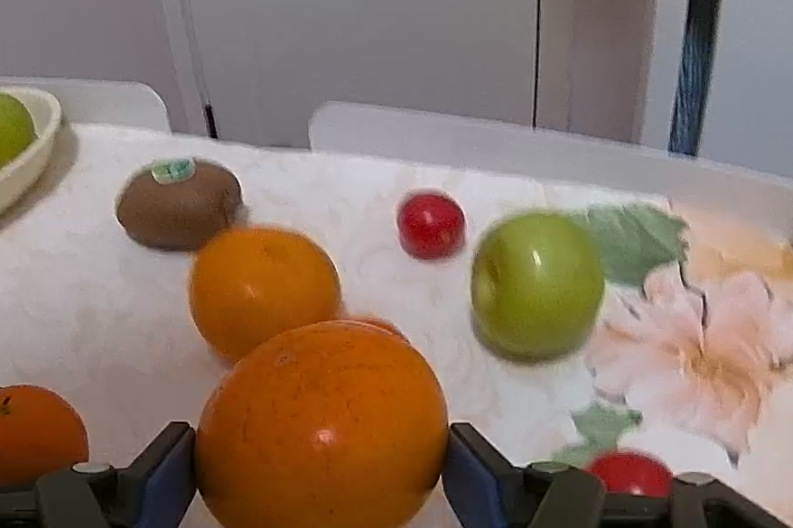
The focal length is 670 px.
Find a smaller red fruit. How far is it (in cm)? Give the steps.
Location: (429, 219)
Opposite edges: (431, 191), (431, 259)
Span in the image = 259 - 191 = 68 px
Real span ≈ 2.9 cm
Depth = focal length × real span / span in the image = 670 × 2.9 / 68 = 28.6 cm
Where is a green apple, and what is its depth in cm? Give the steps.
Location: (534, 269)
Opposite edges: (537, 211), (537, 359)
Span in the image = 359 - 211 = 148 px
Real span ≈ 5.1 cm
Depth = focal length × real span / span in the image = 670 × 5.1 / 148 = 23.1 cm
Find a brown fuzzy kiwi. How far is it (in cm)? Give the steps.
Location: (178, 203)
Opposite edges: (179, 159), (179, 249)
Span in the image = 249 - 159 = 90 px
Real span ≈ 4.2 cm
Depth = focal length × real span / span in the image = 670 × 4.2 / 90 = 31.3 cm
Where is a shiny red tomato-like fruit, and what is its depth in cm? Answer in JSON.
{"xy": [629, 472], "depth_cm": 16.6}
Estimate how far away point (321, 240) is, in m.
0.303
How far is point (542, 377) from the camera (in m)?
0.227
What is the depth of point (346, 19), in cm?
117.9
